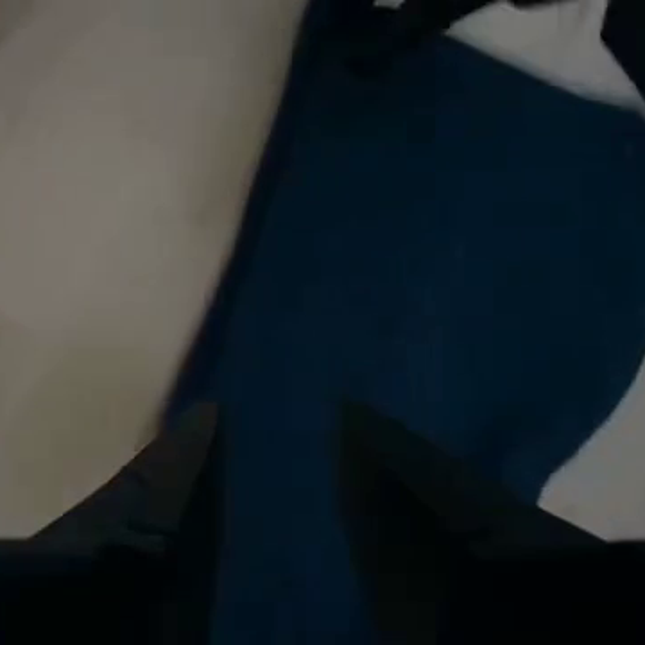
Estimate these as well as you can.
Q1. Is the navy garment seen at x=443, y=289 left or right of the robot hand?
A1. Right, no doubt.

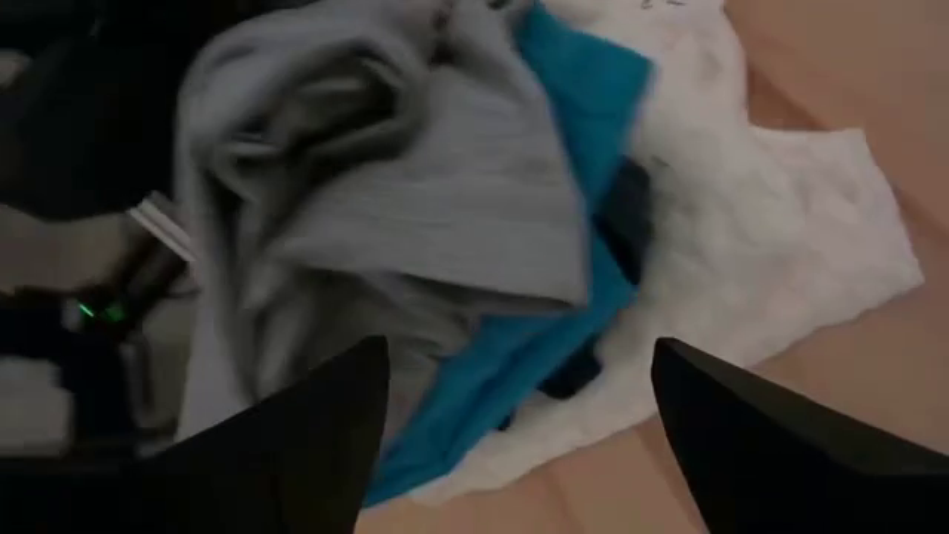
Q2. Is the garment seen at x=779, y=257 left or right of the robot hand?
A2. Right, no doubt.

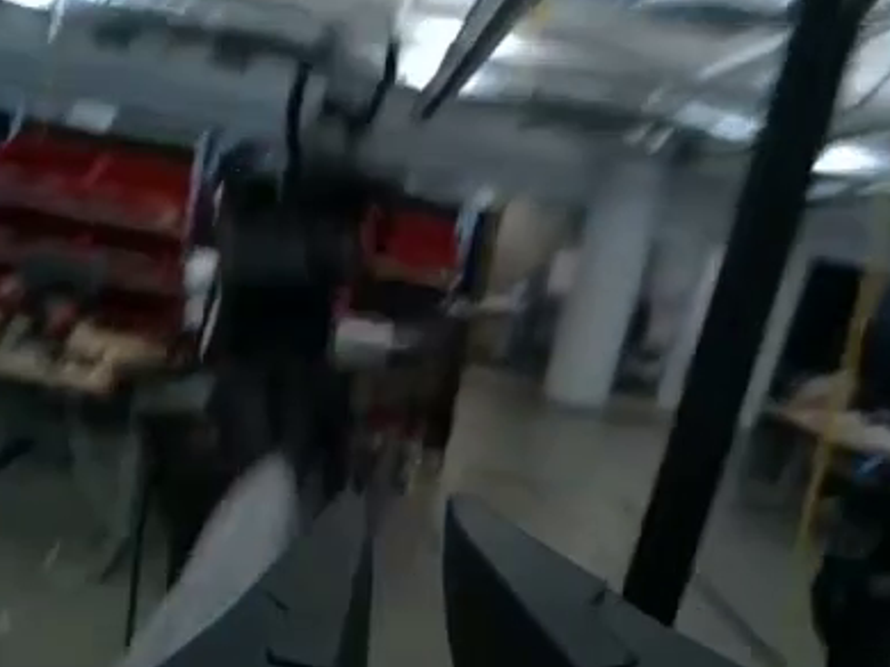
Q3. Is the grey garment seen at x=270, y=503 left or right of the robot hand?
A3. Left, no doubt.

